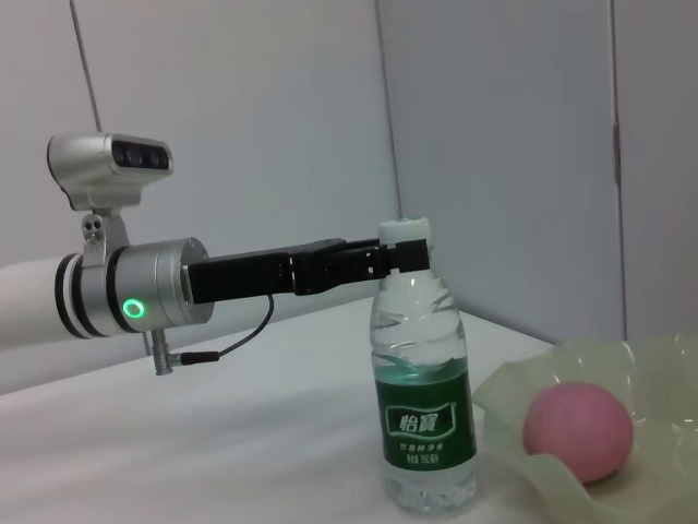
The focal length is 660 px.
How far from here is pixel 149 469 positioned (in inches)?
19.82

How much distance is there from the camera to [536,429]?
40.8 cm

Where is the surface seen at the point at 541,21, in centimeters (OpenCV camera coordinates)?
(16.2, -21.2, 58.2)

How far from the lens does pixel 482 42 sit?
2.182 ft

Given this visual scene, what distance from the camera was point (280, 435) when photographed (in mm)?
531

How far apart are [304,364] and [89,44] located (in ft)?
1.34

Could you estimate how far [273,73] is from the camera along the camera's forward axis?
2.652ft

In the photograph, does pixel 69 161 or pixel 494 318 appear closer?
pixel 69 161

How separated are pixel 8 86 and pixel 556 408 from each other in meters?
0.61

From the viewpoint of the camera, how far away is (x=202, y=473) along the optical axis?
489 mm

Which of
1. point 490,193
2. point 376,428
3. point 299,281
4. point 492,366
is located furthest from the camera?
point 490,193

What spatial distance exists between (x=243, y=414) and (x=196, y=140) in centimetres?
35.3

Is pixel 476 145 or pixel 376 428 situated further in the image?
pixel 476 145

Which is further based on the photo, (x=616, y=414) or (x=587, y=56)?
(x=587, y=56)

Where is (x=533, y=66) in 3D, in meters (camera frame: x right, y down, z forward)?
(0.160, -0.179, 0.601)

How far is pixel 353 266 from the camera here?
38.7cm

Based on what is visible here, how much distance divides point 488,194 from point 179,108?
0.36 metres

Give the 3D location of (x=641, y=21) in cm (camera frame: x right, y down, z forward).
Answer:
(20.8, -17.7, 48.6)

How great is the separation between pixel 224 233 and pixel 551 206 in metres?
0.40

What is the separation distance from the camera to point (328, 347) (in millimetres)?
718

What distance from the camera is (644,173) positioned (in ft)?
1.68

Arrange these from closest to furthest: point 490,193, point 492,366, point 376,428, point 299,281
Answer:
point 299,281, point 376,428, point 492,366, point 490,193

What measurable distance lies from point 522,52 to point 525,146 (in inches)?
3.37
